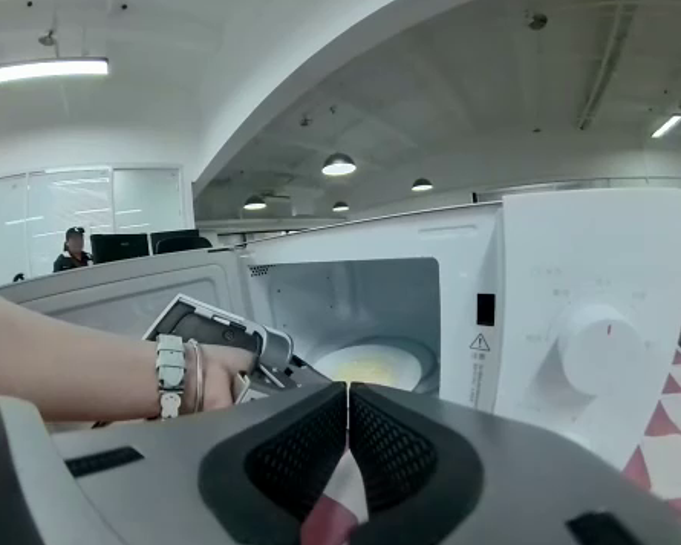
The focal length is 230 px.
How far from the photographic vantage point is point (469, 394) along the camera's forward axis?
0.493 ft

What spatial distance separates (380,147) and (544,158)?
3606mm

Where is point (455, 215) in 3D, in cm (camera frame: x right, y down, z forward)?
(7.5, -3.8, 13.9)

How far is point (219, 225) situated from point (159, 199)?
279.2cm

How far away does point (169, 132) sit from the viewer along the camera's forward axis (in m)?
2.50

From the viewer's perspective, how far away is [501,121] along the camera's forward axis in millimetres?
3464

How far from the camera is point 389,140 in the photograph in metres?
4.30

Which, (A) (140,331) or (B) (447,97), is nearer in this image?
(A) (140,331)

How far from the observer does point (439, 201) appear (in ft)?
17.92

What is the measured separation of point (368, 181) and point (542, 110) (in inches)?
179.91

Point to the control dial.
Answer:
[599, 352]

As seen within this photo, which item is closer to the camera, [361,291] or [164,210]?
[361,291]

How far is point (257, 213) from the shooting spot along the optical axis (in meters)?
5.62

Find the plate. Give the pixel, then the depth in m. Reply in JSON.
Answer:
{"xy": [374, 365], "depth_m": 0.313}

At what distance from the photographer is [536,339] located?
94 mm

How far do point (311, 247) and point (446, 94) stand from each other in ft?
13.76

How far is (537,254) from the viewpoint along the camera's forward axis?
0.09 meters

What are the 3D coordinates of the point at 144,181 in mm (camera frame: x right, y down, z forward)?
(-2557, -1181, 2403)

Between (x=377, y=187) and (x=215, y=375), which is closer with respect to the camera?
(x=215, y=375)
